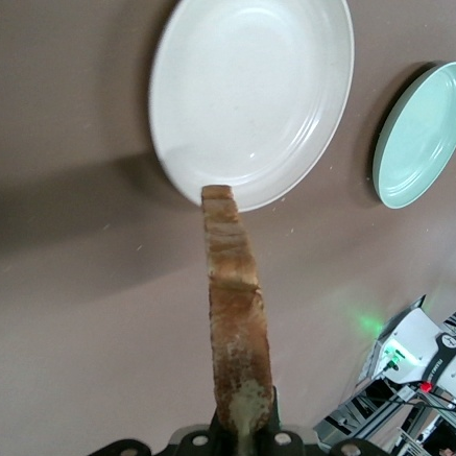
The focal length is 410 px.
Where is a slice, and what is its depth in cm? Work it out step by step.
Location: (237, 302)
Endpoints: (211, 344), (267, 340)
Size in the image = sqrt((267 - 211)**2 + (344 - 340)**2) = 56 px
Physical size ~ 1.7 cm
Distance from the camera = focal length * physical size / size in the image = 410 * 1.7 / 56 = 12.4 cm
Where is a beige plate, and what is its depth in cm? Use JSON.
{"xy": [249, 94], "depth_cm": 33.1}
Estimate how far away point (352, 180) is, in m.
0.518
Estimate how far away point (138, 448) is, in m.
0.112
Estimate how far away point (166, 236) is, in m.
0.362
